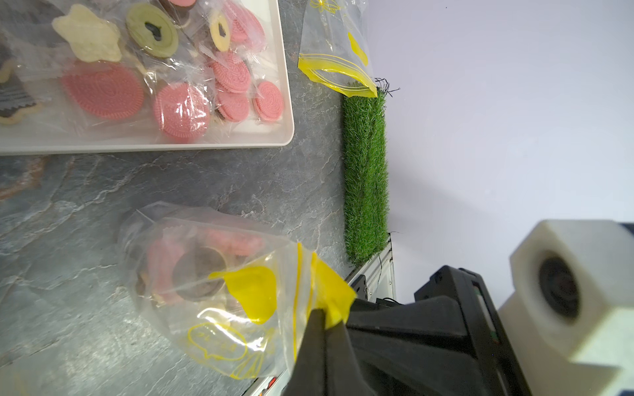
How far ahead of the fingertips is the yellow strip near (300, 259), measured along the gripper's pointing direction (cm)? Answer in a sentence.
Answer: The axial distance from the jaws to the yellow strip near (300, 259) is 1.4 cm.
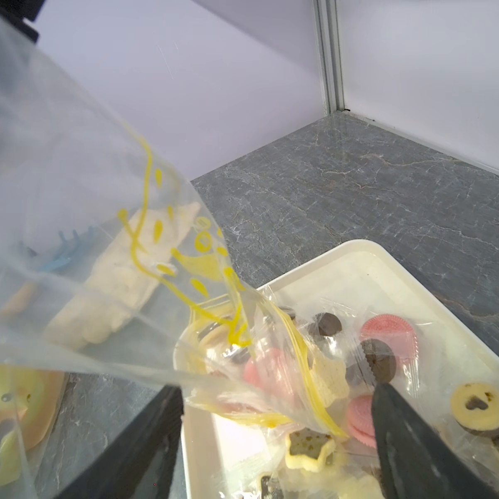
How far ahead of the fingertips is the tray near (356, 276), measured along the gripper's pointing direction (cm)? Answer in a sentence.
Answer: The axial distance from the jaws to the tray near (356, 276) is 18.3 cm.
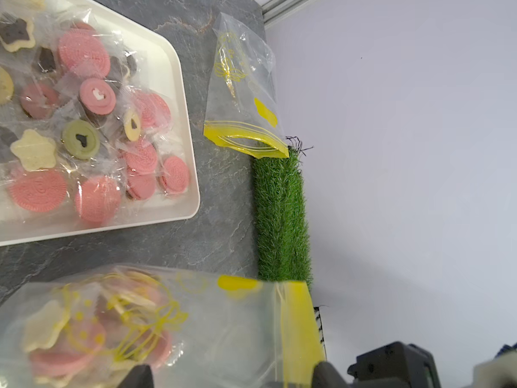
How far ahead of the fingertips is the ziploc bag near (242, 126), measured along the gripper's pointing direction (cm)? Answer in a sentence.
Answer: The axial distance from the jaws to the ziploc bag near (242, 126) is 40.6 cm.
